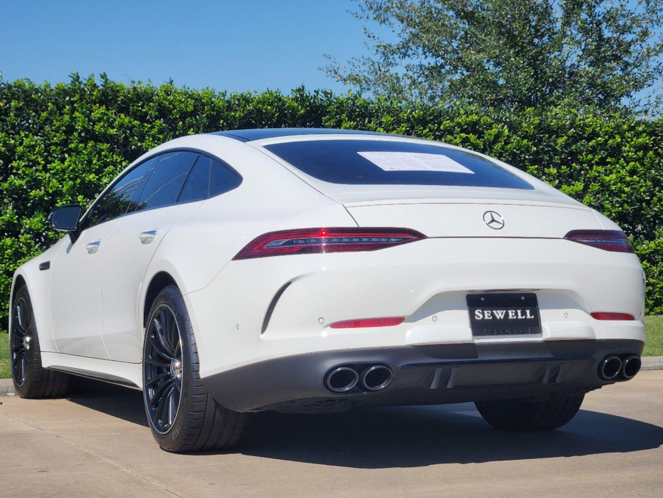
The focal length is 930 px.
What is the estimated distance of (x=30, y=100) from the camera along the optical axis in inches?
421

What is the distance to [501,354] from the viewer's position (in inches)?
160

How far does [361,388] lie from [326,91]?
8474mm

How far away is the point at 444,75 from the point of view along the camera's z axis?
73.6ft

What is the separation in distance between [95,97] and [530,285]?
7.94m

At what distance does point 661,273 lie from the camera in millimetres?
13597

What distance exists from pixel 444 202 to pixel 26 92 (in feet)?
25.5

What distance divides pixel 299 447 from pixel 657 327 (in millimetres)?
8009

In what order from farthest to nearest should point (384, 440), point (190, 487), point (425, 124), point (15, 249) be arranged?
point (425, 124) → point (15, 249) → point (384, 440) → point (190, 487)

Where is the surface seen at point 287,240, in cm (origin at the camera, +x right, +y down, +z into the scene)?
(-19, -4, 398)

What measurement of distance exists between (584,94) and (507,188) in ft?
56.6

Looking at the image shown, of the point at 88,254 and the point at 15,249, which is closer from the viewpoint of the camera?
the point at 88,254

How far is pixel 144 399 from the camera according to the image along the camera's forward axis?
196 inches

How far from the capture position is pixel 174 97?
442 inches

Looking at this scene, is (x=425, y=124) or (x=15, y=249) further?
(x=425, y=124)

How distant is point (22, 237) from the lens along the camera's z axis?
10.5m

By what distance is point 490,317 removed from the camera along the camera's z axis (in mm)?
4066

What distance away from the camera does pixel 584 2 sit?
21.1 metres

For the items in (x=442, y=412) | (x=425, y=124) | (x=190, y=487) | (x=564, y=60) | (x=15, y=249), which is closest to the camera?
(x=190, y=487)

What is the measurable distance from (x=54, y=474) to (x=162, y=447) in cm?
62

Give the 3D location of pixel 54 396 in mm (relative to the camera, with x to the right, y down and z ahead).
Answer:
(-2072, 1103, 6996)

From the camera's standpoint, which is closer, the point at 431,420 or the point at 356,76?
the point at 431,420

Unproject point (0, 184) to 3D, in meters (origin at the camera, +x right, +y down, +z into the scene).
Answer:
(-3.76, -0.73, 10.64)
